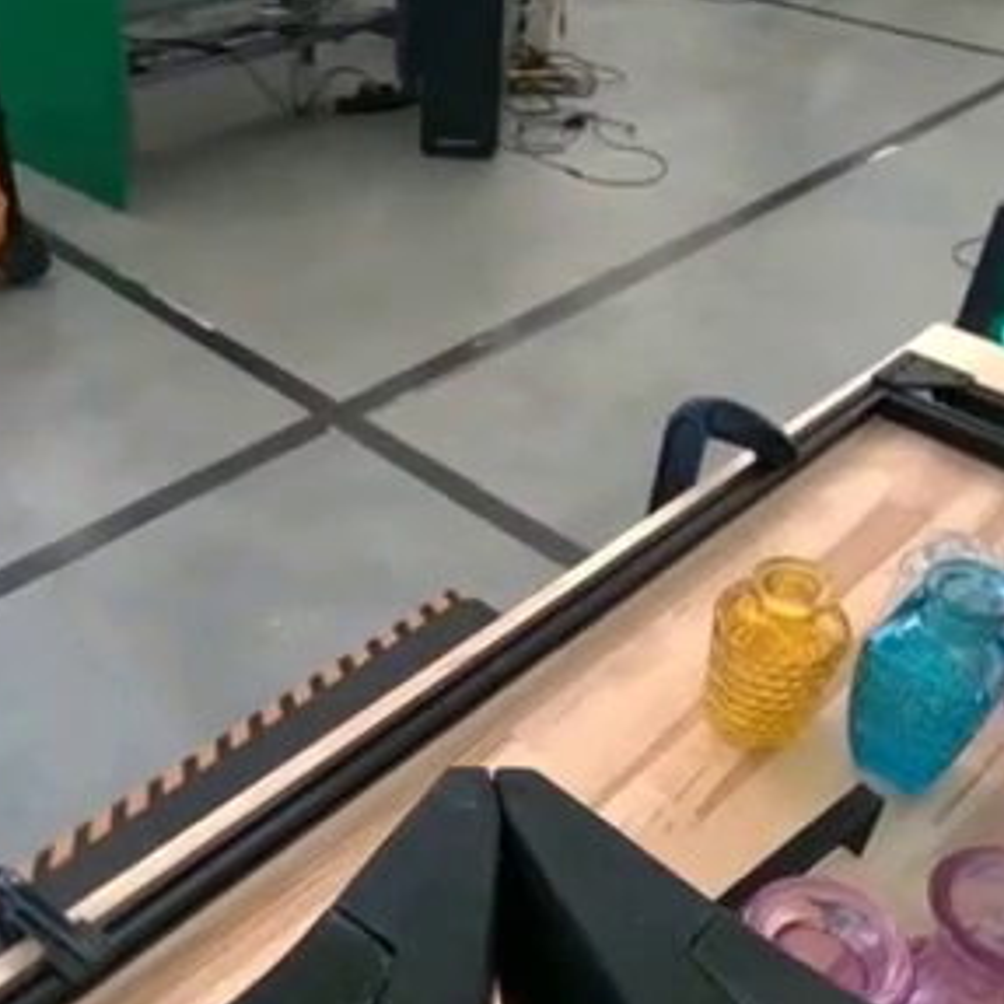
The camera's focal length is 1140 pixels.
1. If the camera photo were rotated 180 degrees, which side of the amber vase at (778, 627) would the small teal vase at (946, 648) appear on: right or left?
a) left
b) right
a)
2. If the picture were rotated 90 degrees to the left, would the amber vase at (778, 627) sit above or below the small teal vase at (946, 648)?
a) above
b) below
b)
